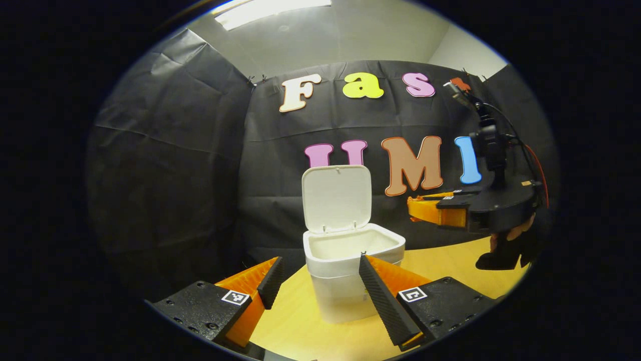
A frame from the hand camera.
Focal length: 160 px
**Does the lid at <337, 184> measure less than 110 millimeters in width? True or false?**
False.

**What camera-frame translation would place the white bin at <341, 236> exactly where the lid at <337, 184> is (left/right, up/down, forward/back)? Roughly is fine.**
Left: 16 millimeters, up: 164 millimeters, back: 10 millimeters.

